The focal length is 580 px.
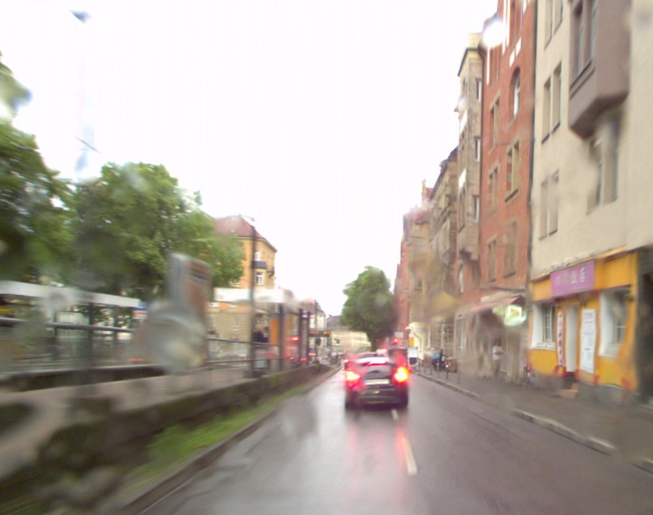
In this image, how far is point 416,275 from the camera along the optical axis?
6227cm

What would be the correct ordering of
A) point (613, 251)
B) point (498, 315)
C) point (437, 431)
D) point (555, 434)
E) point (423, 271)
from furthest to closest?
point (423, 271) → point (498, 315) → point (613, 251) → point (437, 431) → point (555, 434)

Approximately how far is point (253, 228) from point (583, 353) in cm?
947

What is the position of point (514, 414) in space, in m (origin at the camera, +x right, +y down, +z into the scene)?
(4.57, 3.71, 13.13)

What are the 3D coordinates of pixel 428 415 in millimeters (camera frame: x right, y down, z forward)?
(2621, 3947, 14101)

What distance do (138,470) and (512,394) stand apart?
1380 cm

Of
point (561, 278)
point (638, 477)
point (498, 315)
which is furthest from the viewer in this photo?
point (498, 315)

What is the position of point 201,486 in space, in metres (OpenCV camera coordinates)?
(-1.48, 2.72, 6.87)

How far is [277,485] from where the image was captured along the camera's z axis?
6.77 m

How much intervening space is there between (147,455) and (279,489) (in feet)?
5.96

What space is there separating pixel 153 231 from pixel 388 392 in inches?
1449

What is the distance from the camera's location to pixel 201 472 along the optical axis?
298 inches

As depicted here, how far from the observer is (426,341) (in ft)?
185

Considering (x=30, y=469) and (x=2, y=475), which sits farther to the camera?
(x=30, y=469)

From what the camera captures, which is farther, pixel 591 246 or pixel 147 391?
pixel 591 246

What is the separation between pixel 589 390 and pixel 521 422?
3506mm

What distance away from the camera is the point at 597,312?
47.3ft

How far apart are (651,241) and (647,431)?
428 cm

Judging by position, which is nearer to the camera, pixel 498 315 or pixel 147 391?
pixel 147 391

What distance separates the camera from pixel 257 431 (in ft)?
37.6

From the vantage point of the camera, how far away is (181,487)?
6.84 meters

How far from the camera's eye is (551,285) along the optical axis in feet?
58.1

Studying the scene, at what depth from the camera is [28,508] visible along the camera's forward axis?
4.81 m
